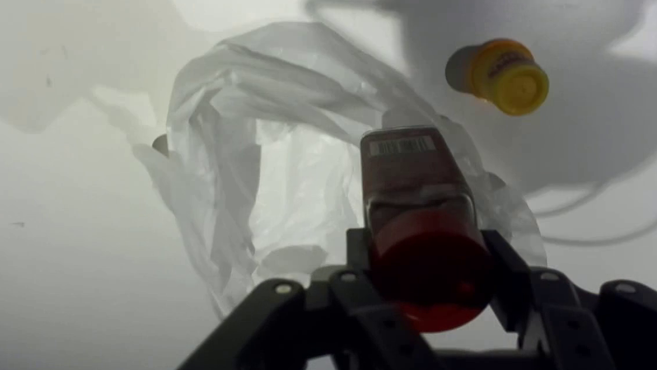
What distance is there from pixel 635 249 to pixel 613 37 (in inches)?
9.40

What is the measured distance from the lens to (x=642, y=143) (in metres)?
0.376

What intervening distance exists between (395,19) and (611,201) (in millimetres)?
280

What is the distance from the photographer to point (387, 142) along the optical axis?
20.3cm

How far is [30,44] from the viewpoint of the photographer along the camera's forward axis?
366mm

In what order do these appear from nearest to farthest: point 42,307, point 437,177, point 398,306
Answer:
point 398,306, point 437,177, point 42,307

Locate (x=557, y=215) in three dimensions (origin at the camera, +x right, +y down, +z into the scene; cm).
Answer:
(23.2, 3.0, 42.3)

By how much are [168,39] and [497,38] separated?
26.3 cm

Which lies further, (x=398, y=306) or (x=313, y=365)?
(x=313, y=365)

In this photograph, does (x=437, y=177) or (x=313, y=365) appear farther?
(x=313, y=365)

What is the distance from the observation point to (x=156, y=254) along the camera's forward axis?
0.484 meters

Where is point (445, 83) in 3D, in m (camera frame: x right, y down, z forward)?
(0.098, -0.086, 0.359)

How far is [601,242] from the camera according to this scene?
439mm

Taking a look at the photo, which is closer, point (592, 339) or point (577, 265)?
point (592, 339)

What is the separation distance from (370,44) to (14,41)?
29.1 cm

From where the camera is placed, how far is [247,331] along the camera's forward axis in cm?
10.0

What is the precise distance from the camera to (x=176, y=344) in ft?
1.865

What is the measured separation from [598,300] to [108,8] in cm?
37.8

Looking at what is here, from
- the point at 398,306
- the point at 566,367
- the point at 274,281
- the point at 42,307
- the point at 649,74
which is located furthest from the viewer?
the point at 42,307

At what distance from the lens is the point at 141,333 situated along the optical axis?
1.833ft

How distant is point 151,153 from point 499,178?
315 mm

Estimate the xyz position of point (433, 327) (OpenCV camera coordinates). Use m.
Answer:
(0.037, 0.050, 0.146)

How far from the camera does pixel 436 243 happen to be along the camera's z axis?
0.447ft
